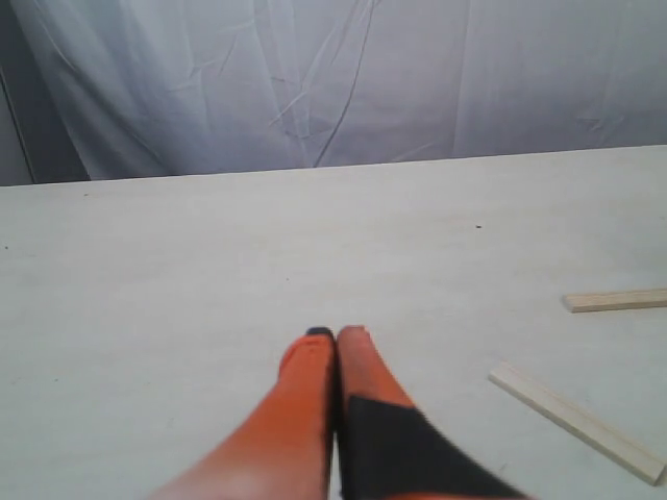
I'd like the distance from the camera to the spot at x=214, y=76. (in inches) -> about 29.7 inches
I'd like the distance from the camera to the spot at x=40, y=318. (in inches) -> about 16.6 inches
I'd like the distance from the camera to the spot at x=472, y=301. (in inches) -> about 17.4 inches
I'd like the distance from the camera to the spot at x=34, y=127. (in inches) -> about 32.1 inches
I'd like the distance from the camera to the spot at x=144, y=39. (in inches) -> about 28.6 inches
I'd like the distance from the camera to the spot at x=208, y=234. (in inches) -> about 21.2 inches
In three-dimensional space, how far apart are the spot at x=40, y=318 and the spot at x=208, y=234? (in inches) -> about 6.8 inches
